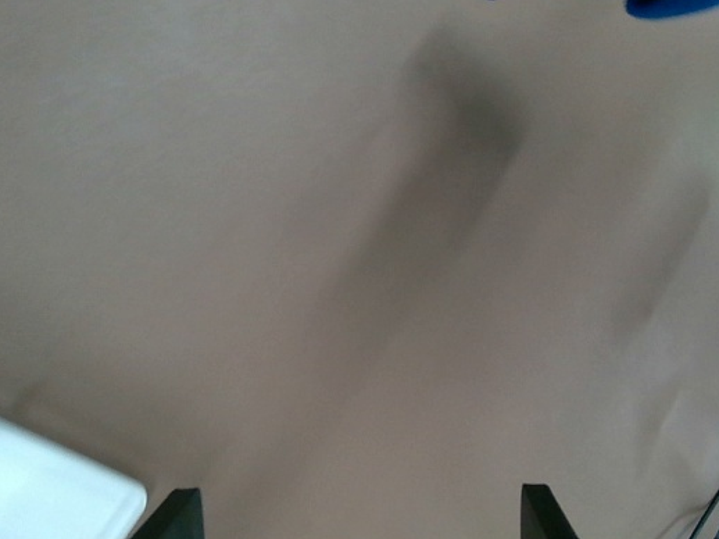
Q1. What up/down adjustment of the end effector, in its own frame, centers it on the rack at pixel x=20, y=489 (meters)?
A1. down 0.068 meters

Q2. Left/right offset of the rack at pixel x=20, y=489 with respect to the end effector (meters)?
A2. left 0.216 meters

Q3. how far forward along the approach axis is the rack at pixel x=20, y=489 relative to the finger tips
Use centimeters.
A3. 14.8 centimeters

